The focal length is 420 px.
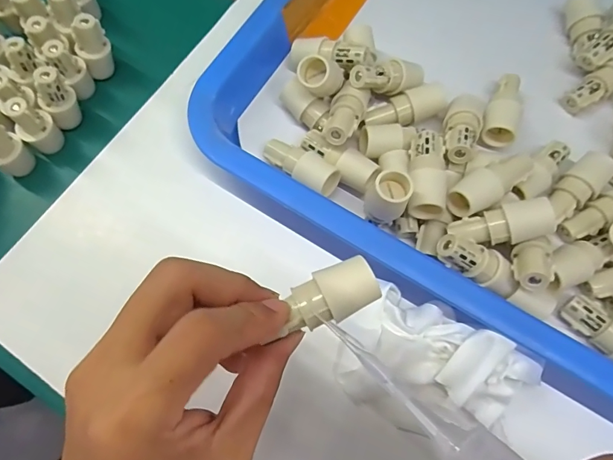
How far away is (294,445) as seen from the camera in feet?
0.779

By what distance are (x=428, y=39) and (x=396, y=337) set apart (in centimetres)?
34.6

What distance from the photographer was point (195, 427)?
0.484 feet

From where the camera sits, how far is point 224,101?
27.4 centimetres

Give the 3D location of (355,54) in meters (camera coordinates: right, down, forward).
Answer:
(0.032, -0.116, 0.281)

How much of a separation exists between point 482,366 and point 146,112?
0.270 metres

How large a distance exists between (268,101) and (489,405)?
23.7 cm

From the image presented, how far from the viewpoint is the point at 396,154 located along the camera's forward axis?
10.72 inches

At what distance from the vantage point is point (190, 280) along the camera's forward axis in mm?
154

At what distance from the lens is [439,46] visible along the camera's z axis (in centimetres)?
45.4

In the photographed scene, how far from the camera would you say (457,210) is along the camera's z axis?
25.6 cm

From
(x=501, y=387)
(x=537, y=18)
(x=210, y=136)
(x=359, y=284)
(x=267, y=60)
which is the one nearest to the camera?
(x=359, y=284)

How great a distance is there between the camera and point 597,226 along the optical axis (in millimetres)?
266

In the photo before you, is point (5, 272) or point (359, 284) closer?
point (359, 284)

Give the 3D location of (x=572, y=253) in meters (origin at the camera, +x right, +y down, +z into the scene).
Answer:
(0.156, 0.014, 0.259)

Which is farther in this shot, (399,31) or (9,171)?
(399,31)

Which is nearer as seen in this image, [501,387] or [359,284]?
[359,284]

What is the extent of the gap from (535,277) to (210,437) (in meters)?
0.186

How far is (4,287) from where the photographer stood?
10.26 inches

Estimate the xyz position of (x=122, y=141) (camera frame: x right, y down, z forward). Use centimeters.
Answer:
(-13.1, -6.3, 29.3)

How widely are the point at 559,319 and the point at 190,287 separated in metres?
0.223

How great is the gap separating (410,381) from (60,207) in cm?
24.8

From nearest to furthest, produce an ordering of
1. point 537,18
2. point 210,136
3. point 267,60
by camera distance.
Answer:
point 210,136
point 267,60
point 537,18
